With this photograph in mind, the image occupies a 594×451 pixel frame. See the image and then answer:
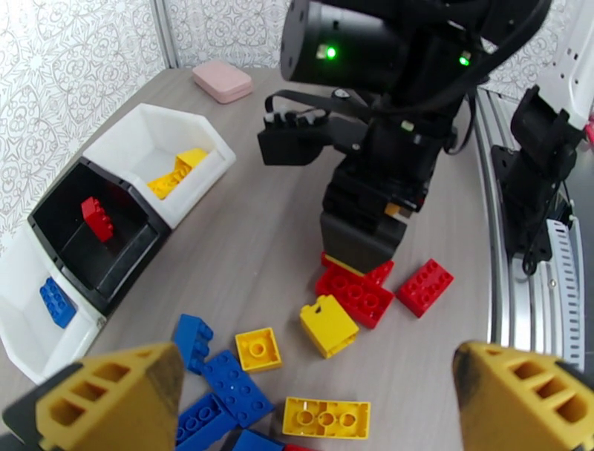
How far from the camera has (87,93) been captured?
0.47 metres

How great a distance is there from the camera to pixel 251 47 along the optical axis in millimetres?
626

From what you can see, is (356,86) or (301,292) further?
(301,292)

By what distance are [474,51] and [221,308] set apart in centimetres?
28.6

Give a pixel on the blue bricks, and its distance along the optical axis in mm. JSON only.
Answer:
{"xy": [223, 386], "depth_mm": 210}

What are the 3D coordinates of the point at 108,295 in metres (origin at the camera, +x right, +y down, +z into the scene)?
(-0.198, 0.078, 0.241)

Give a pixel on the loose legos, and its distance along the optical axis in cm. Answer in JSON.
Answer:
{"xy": [256, 349], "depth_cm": 23.5}

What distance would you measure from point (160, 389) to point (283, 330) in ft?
0.64

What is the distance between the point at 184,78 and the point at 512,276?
27.51 inches

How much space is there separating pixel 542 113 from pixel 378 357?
0.964 feet

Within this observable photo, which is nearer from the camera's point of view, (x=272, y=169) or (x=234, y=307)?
(x=234, y=307)

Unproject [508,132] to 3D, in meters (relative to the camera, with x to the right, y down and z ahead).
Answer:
(0.341, -0.144, 0.437)

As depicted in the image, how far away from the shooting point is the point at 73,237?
0.32 m

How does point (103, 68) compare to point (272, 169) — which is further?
point (103, 68)

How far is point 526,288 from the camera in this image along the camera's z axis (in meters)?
0.27

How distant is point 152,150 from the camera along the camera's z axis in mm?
426

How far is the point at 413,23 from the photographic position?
128 millimetres

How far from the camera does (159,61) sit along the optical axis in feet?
2.13

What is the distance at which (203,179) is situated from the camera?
0.33m
